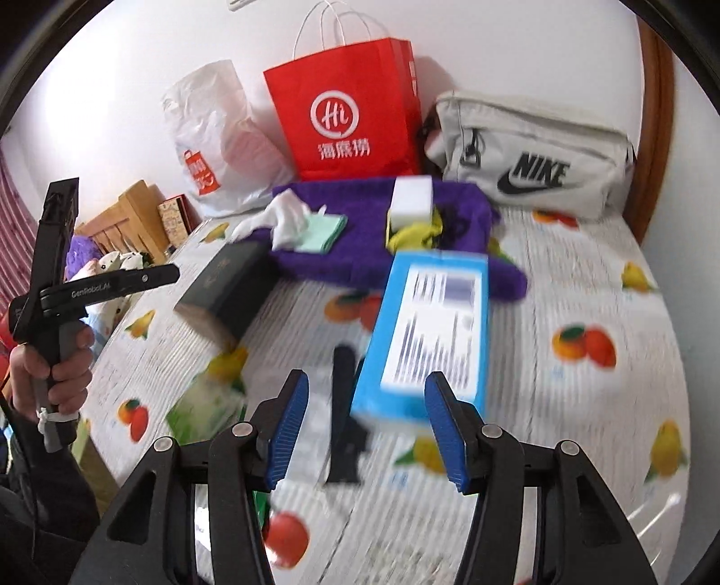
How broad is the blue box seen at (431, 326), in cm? 8.5 cm
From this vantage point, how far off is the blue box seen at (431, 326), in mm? 201 mm
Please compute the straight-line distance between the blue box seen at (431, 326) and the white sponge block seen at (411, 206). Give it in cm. 17.6 cm
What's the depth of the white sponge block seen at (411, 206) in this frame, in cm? 31.5 cm
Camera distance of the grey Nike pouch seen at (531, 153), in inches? 11.9 in
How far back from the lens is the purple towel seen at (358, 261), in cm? 29.9 cm
